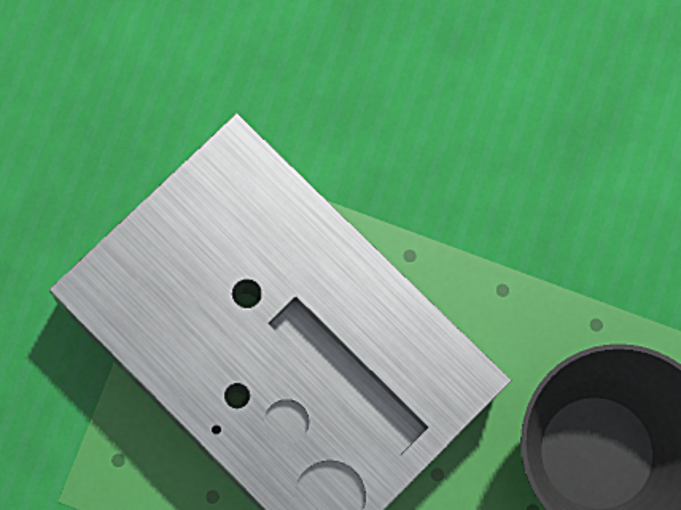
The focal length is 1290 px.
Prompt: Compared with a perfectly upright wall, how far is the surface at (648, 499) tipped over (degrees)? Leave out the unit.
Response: 29

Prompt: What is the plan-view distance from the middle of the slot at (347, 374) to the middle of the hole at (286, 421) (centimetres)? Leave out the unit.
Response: 4

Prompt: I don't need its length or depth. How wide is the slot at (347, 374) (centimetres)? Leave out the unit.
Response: 2

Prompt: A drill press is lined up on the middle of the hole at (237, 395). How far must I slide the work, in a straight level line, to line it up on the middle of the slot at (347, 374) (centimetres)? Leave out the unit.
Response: 6

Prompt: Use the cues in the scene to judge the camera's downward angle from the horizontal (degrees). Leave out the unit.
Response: 75

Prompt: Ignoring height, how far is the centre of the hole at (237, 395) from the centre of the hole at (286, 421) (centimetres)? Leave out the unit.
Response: 3

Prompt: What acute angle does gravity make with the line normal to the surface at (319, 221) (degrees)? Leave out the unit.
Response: 0

